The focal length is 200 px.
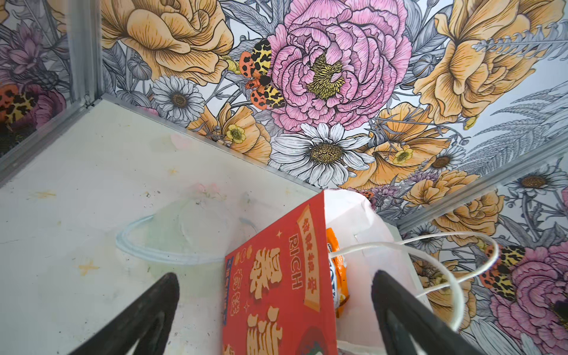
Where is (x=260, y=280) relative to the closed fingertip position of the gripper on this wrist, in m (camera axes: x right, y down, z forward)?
(-0.022, 0.093, 0.186)

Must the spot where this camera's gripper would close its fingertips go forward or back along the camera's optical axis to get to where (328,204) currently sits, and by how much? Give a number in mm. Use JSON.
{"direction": "forward", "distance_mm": 203}

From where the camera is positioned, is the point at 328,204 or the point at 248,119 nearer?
the point at 328,204

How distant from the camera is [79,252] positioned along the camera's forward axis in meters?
0.302

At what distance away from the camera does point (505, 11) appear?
1.316 ft

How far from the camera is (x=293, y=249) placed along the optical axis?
25.5 centimetres

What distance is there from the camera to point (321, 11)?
400mm

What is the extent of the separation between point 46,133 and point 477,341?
123.8 centimetres

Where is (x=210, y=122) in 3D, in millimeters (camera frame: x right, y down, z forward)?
(-190, -129, 571)

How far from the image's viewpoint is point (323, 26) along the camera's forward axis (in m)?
0.416

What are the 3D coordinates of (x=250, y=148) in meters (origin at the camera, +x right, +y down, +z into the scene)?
(-0.084, -0.066, 0.634)

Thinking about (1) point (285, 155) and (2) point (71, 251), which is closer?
(2) point (71, 251)

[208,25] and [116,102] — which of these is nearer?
[208,25]

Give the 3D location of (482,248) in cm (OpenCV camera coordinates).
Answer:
(70.6, 24.9, 68.2)

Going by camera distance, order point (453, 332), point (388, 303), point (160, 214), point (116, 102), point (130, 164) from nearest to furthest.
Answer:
point (453, 332) < point (388, 303) < point (160, 214) < point (130, 164) < point (116, 102)

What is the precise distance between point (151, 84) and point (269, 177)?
1.267 ft

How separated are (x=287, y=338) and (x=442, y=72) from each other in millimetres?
609

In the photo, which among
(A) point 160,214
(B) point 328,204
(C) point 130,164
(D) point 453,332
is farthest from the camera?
(C) point 130,164

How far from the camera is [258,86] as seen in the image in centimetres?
49.9

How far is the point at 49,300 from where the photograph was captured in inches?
10.27

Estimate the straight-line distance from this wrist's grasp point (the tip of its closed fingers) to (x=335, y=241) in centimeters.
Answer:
25.1

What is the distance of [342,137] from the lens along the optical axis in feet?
1.971

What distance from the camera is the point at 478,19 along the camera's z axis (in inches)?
16.10

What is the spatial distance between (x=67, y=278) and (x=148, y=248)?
0.325 ft

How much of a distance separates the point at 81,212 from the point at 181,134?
269 mm

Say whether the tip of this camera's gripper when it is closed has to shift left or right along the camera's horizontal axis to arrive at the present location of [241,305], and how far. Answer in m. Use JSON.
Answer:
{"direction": "left", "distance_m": 0.052}

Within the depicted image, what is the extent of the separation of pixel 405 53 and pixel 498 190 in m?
0.630
